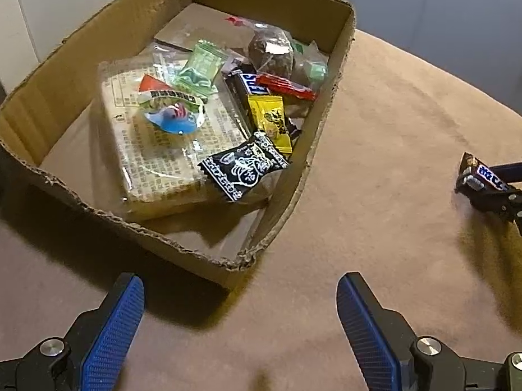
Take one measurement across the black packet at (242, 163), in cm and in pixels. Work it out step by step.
True size: about 2.4 cm
Opposite edges: (232, 148), (257, 183)
Size in the image = sqrt((257 - 232)^2 + (183 - 148)^2) = 43 px
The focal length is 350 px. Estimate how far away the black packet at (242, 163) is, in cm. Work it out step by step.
Distance from the camera = focal length * true size / size in the image = 350 * 2.4 / 43 = 19.5 cm
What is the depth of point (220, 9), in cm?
32.7
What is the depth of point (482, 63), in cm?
69.4
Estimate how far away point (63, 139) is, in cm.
22.7
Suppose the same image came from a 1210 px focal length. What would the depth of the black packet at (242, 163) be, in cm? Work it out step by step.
Distance from the camera = focal length * true size / size in the image = 1210 * 2.4 / 43 = 67.5 cm
